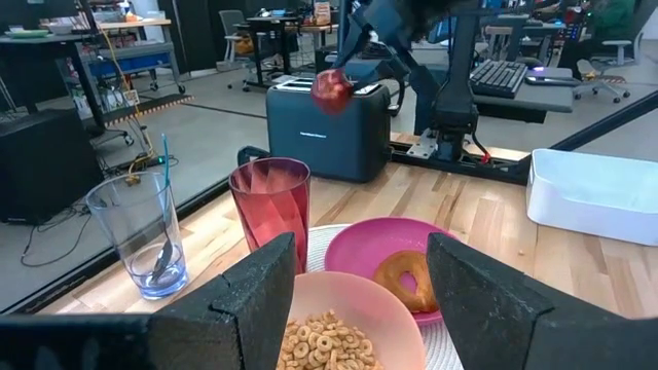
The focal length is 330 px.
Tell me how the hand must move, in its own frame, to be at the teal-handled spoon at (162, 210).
Left 20.9 cm / down 10.1 cm / forward 25.8 cm.
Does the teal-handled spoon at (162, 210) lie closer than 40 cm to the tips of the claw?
Yes.
